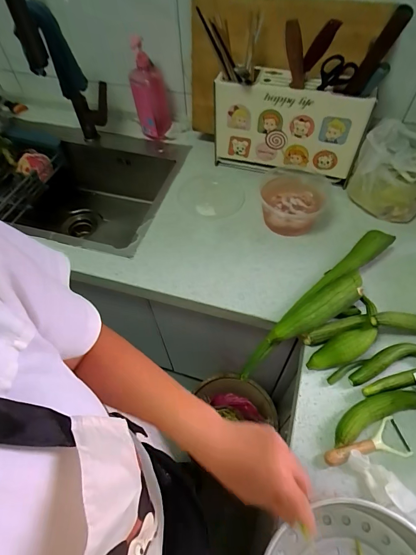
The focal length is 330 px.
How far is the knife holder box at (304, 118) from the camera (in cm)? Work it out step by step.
Opposite edges: (213, 95), (370, 118)
Actual size ≈ 40.0 cm
Apparent size = √((370 - 213)² + (118 - 95)²) = 159 px
Depth = focal length · actual size / apparent size = 330 · 40.0 / 159 = 83.0 cm
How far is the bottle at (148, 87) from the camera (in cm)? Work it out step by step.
Opposite edges: (135, 35), (161, 139)
Actual size ≈ 30.4 cm
Apparent size = √((161 - 135)² + (139 - 35)²) = 107 px
Depth = focal length · actual size / apparent size = 330 · 30.4 / 107 = 93.8 cm
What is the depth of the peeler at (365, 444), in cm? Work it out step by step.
Opposite edges: (328, 465), (397, 425)
Actual size ≈ 12.8 cm
Apparent size = √((397 - 328)² + (465 - 425)²) = 80 px
Depth = focal length · actual size / apparent size = 330 · 12.8 / 80 = 52.8 cm
